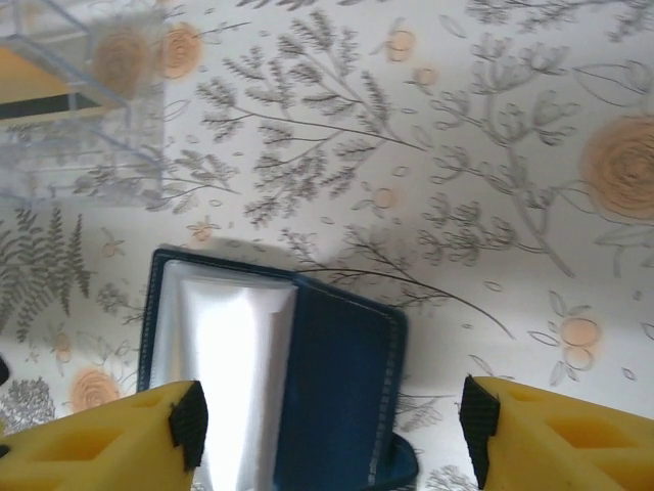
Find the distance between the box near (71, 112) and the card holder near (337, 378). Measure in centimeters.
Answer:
18 cm.
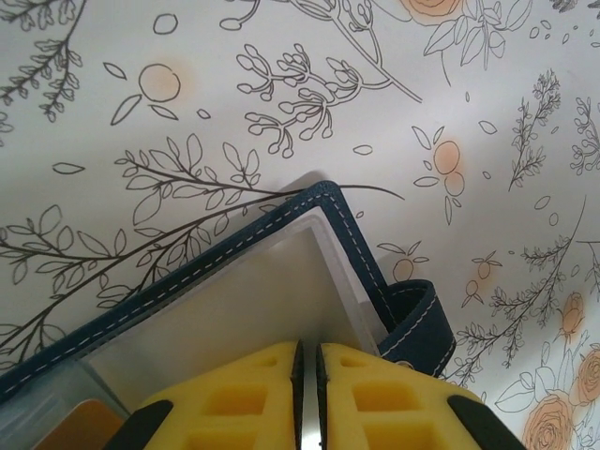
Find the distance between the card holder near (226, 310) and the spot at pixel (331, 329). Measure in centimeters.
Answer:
3 cm.
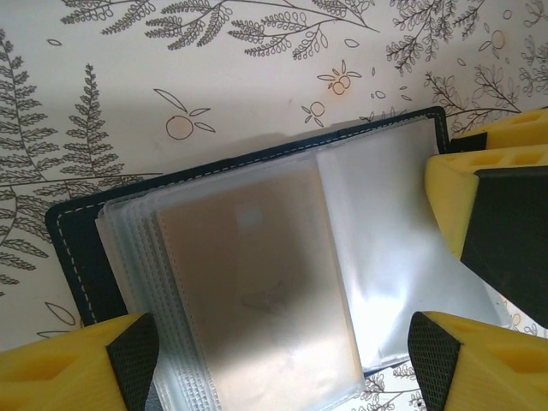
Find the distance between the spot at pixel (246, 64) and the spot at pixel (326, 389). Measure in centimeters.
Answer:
12 cm.
